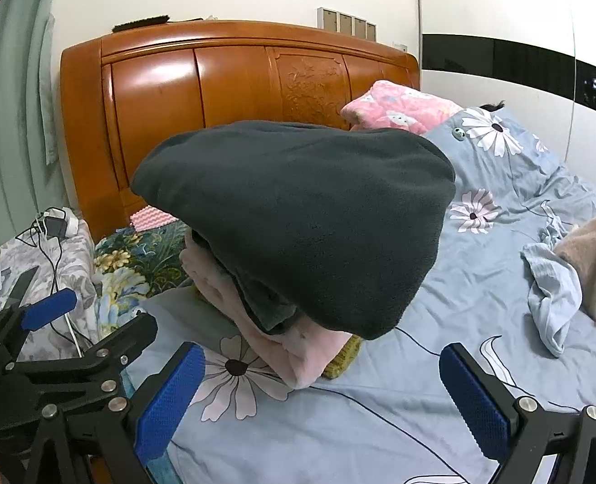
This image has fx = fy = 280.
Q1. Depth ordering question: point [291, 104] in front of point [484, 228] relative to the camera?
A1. No

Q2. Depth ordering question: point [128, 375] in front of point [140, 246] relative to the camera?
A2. Yes

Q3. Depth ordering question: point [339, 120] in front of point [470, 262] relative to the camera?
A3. No

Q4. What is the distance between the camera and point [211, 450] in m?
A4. Looks like 0.211 m.

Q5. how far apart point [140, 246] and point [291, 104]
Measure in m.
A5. Just about 0.716 m.

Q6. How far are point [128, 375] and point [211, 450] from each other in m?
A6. That's roughly 0.166 m.

